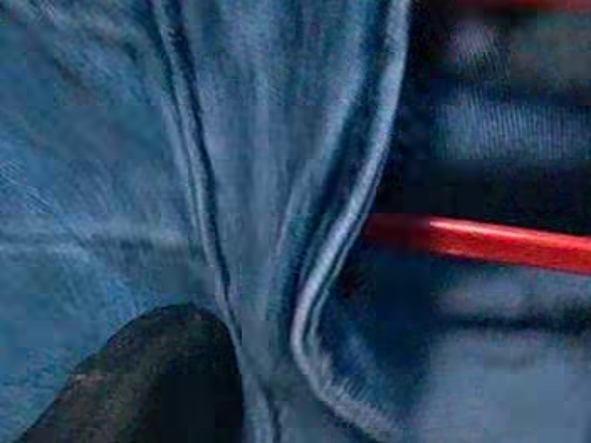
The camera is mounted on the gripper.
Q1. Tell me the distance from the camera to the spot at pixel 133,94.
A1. 3.6 inches

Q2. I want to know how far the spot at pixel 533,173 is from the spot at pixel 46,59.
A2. 2.7 inches

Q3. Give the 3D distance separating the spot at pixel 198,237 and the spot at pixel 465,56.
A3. 1.8 inches

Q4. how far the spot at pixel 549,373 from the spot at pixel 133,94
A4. 3.0 inches

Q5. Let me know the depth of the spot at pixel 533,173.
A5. 4.0 inches

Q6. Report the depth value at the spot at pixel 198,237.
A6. 3.7 inches

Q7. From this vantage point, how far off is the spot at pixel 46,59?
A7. 3.7 inches

